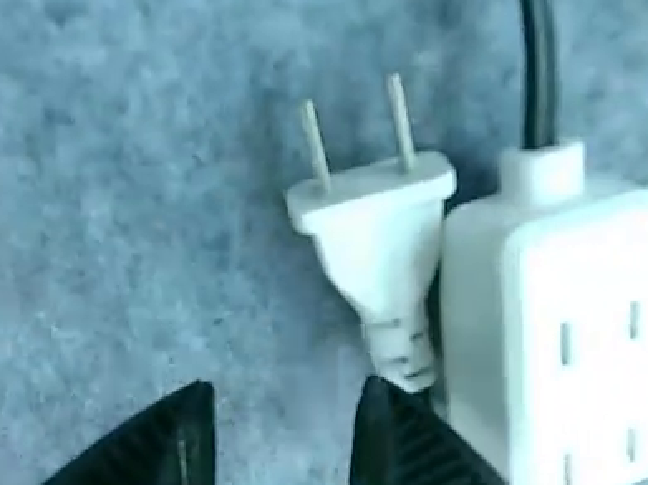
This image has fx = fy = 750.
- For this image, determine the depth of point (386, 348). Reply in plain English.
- Looking through the camera, point (386, 348) is about 0.130 m away.
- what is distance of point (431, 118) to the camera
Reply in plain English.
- The camera is separated from point (431, 118) by 0.118 m.
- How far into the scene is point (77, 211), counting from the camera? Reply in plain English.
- The distance from the camera to point (77, 211) comes out to 0.117 m.
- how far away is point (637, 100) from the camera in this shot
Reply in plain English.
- Seen from the camera, point (637, 100) lies at a depth of 0.118 m.
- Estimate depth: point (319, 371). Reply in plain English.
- Point (319, 371) sits 0.131 m from the camera.
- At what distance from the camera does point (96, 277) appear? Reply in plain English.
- Point (96, 277) is at a depth of 0.121 m.
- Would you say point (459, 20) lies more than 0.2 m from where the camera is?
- no
